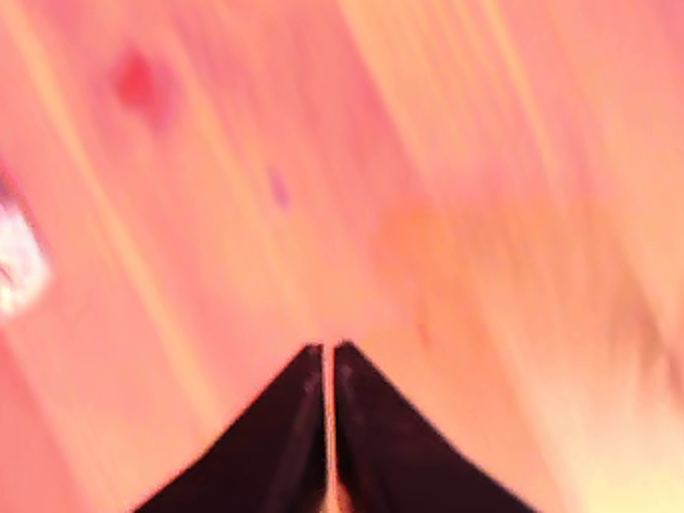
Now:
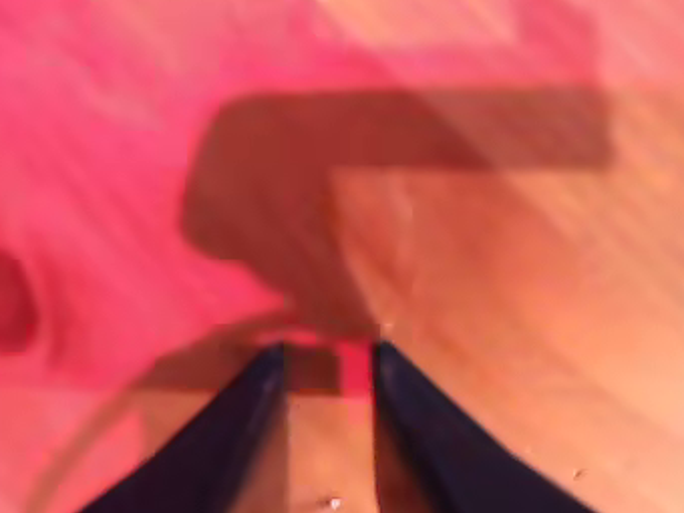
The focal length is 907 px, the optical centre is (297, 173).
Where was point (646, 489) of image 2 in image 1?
[397, 287]
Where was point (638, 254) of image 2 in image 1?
[436, 174]
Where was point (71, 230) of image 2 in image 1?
[178, 58]
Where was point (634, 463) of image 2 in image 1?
[396, 273]
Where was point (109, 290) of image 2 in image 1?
[184, 94]
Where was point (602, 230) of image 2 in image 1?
[424, 156]
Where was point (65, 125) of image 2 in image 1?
[195, 7]
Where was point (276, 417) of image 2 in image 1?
on the gripper
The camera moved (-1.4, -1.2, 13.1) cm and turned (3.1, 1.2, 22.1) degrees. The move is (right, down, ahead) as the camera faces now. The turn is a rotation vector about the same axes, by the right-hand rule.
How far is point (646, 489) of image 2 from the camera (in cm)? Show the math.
Match in image 1: (397, 287)
Lens distortion: small
Corrected for the turn = (397, 287) rotated by (-3.1, -1.2, -22.1) degrees = (424, 293)
Shift in x = 424 - 646 = -222 px
Pixels from centre = 424 - 297 = 127 px
Depth = (focal length * move right - pixels from centre * move ahead) / shift = (907 * (-1.4) - 127 * 13.1) / (-222) = (-1269.8 - 1663.7) / (-222) = -2933.5 / (-222) = 13.2 cm
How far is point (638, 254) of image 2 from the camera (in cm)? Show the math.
Match in image 1: (436, 174)
Lens distortion: small
Corrected for the turn = (436, 174) rotated by (-3.1, -1.2, -22.1) degrees = (417, 173)
Shift in x = 417 - 638 = -221 px
Pixels from centre = 417 - 297 = 120 px
Depth = (focal length * move right - pixels from centre * move ahead) / shift = (907 * (-1.4) - 120 * 13.1) / (-221) = (-1269.8 - 1572) / (-221) = -2841.8 / (-221) = 12.9 cm
